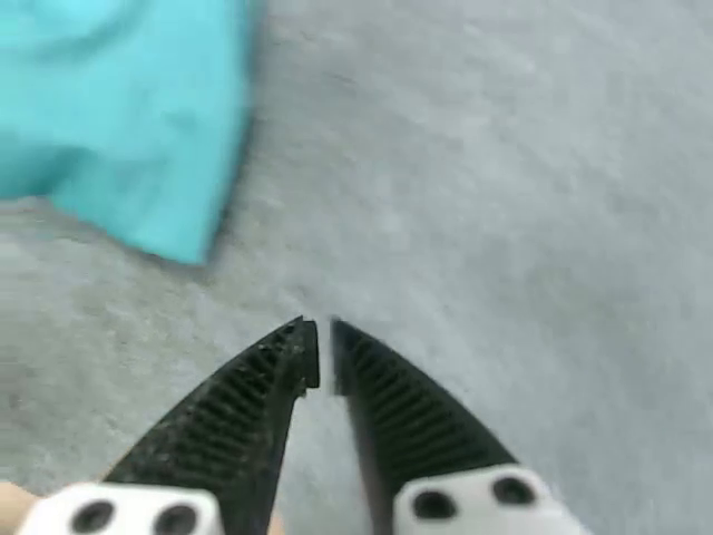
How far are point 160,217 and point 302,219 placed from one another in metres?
0.066

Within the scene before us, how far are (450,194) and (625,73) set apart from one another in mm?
106

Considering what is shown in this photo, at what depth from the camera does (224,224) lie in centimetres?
24.3

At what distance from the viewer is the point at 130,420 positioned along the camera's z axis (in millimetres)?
253

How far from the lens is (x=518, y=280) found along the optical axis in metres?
0.266

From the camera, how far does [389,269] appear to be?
256mm

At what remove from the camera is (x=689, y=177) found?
268 millimetres

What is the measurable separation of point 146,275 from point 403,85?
0.153 meters

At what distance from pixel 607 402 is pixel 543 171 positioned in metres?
0.137

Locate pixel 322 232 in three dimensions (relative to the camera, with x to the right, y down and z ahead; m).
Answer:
(-0.014, -0.014, 0.249)

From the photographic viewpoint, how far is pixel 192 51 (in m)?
0.229

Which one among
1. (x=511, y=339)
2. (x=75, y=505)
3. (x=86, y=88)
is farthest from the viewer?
(x=511, y=339)

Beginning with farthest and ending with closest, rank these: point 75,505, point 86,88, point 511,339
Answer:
point 511,339 → point 86,88 → point 75,505

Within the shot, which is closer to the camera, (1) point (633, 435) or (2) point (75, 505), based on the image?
(2) point (75, 505)

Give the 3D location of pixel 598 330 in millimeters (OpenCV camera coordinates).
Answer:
(136, 38, 277)

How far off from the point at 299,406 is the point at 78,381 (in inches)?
4.24

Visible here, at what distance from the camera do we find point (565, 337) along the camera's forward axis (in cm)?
27.5

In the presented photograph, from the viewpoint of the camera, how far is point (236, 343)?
253 millimetres

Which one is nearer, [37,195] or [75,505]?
[75,505]

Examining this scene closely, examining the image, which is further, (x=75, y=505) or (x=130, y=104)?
(x=130, y=104)

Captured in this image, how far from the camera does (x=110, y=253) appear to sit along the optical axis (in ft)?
0.784

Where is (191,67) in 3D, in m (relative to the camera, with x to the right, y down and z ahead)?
(-0.072, -0.088, 0.230)

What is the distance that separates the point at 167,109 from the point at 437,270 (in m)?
0.150
